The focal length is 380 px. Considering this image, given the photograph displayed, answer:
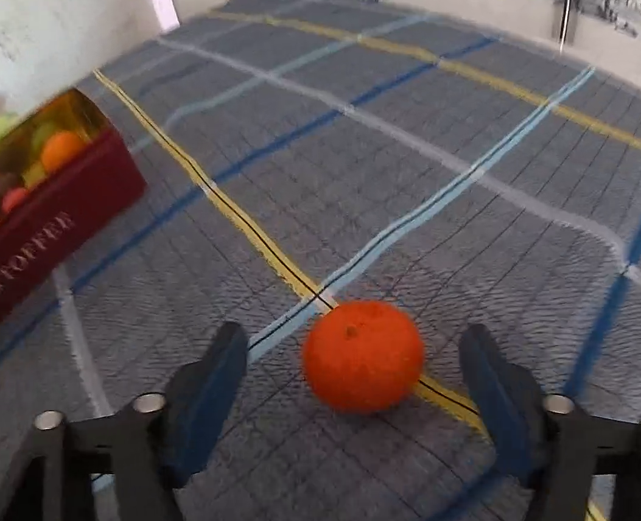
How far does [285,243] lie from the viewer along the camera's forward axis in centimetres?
17.7

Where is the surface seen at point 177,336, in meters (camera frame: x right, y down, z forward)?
(-0.063, 0.034, 0.154)

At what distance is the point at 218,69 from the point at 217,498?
356 mm

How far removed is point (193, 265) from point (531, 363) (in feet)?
0.505

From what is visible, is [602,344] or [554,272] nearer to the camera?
[602,344]

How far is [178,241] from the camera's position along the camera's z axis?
189 mm

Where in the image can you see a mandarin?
(363,361)

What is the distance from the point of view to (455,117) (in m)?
0.222

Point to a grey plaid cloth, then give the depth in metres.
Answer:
(471, 194), 0.177 metres

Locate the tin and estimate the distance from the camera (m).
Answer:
[47,237], 0.182 m

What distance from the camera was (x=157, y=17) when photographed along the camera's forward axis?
886mm

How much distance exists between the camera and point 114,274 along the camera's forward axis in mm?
183

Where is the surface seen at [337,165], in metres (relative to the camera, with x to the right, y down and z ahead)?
(0.009, -0.053, 0.207)

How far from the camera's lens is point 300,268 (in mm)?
167

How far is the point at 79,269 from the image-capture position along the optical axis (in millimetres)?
189

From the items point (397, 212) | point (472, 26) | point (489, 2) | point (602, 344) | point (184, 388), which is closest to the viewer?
point (184, 388)

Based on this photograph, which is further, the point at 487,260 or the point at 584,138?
the point at 584,138

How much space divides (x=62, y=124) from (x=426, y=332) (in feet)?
1.172

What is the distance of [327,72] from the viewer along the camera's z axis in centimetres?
28.6

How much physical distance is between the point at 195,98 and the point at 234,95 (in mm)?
41
